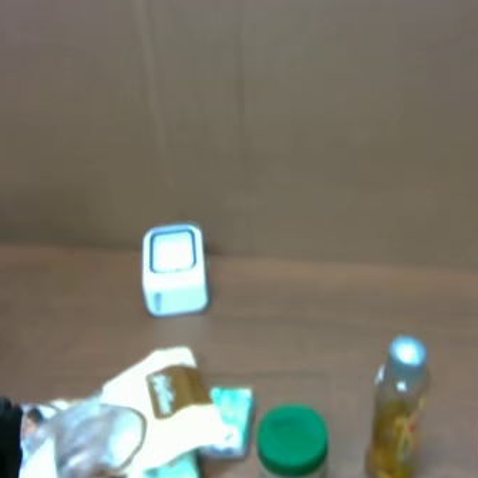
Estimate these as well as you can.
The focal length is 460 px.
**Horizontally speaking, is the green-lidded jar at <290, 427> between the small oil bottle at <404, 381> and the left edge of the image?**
yes

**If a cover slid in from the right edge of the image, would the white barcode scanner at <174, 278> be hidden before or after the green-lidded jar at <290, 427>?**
after

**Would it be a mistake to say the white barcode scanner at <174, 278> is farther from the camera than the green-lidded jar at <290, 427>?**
no

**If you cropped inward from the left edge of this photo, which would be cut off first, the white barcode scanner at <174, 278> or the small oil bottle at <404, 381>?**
the white barcode scanner

